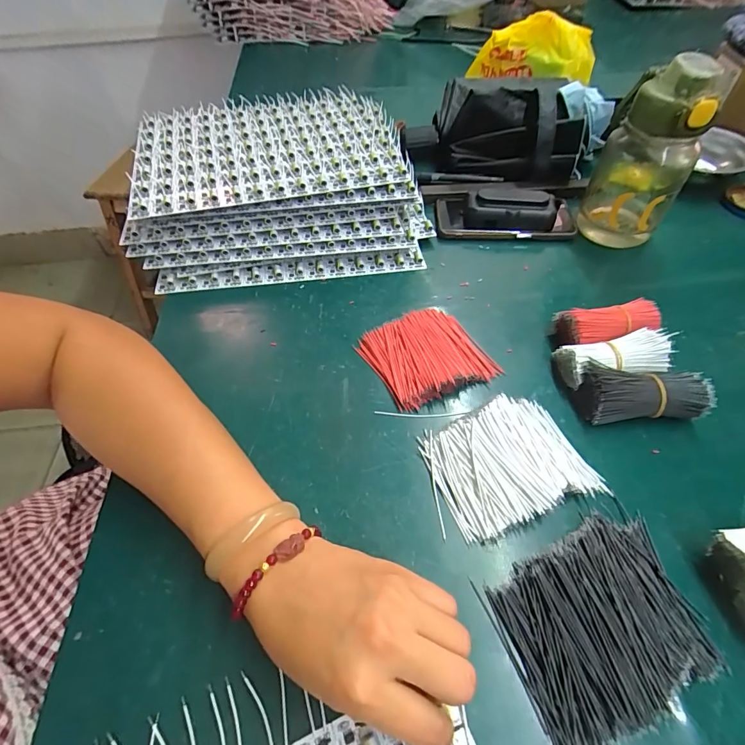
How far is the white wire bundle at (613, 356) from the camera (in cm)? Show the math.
Edge pixels: (551, 360), (673, 334)
Actual size: about 11.1 cm
Size in pixels = sqrt((673 - 551)^2 + (360 - 334)^2) = 125 px
Focal length: about 410 px
Distance from the camera = focal length * actual size / size in pixels = 410 * 11.1 / 125 = 36.4 cm
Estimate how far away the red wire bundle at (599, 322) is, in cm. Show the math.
Edge pixels: (551, 331), (660, 314)
Actual size: about 10.4 cm
Size in pixels = sqrt((660 - 551)^2 + (331 - 314)^2) = 110 px
Distance from the camera = focal length * actual size / size in pixels = 410 * 10.4 / 110 = 38.8 cm
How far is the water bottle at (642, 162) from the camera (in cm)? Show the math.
Edge pixels: (710, 55), (596, 244)
Actual size: about 23.2 cm
Size in pixels = sqrt((710 - 596)^2 + (244 - 55)^2) = 221 px
Distance from the camera = focal length * actual size / size in pixels = 410 * 23.2 / 221 = 43.0 cm
